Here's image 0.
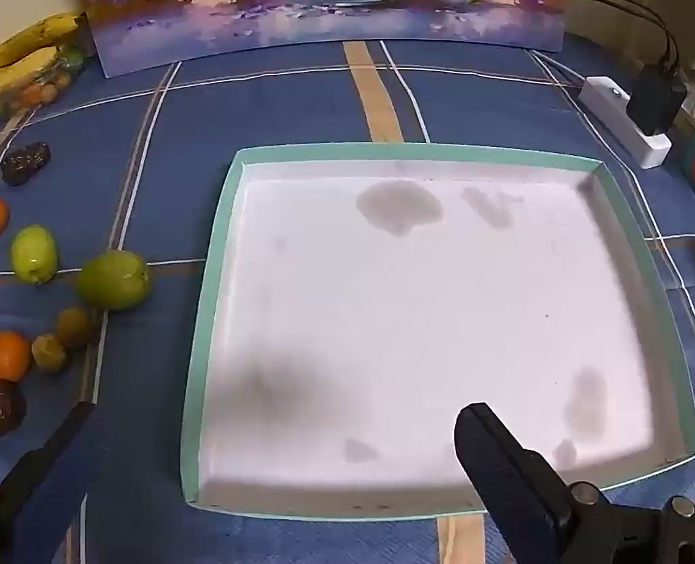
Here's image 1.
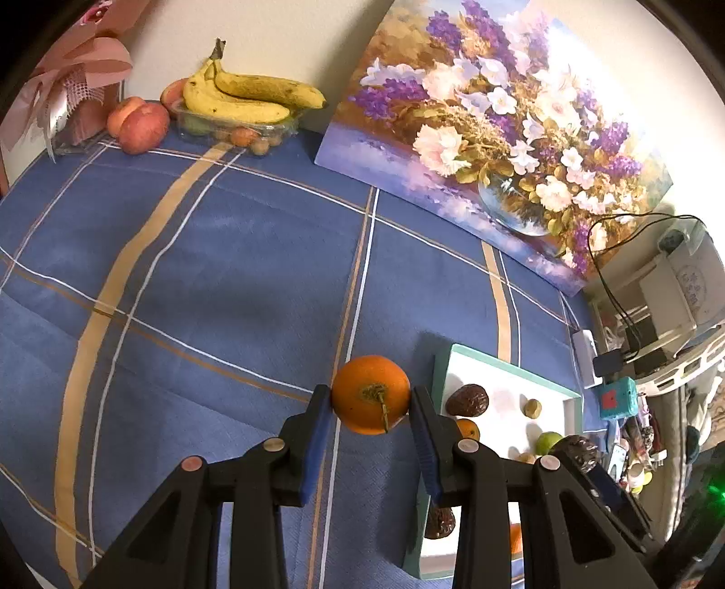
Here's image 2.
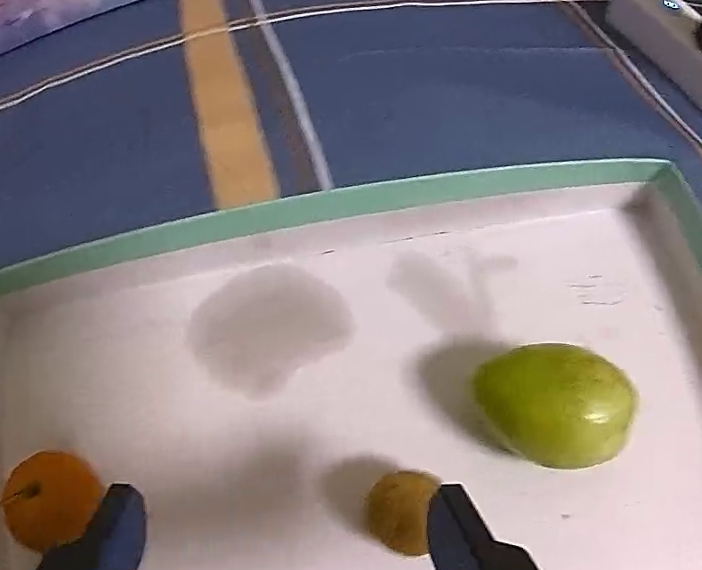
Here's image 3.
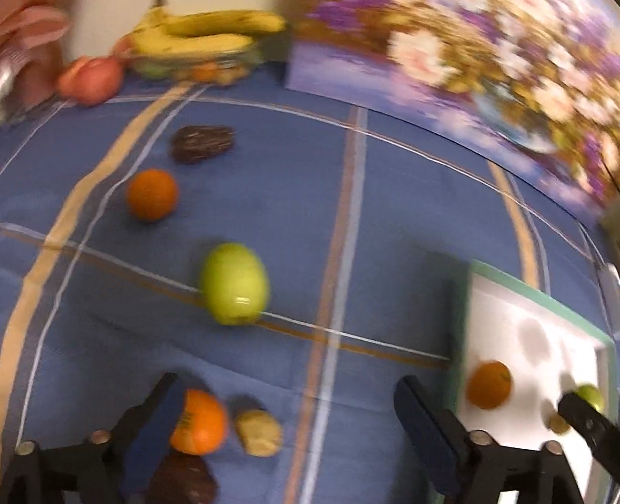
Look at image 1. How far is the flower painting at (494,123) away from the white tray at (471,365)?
~12.4 in.
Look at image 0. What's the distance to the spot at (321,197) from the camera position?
~11.1 in.
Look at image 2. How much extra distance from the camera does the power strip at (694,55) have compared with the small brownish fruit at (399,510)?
~4.2 in.
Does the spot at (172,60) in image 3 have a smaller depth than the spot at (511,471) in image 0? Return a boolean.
False
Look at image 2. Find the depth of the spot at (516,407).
~5.9 in.
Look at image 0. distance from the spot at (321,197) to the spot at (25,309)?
~9.2 in.
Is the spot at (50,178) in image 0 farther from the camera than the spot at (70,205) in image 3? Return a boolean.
True
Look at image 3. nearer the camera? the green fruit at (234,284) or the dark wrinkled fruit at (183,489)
The dark wrinkled fruit.
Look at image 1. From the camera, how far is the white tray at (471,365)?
~11.4 in.
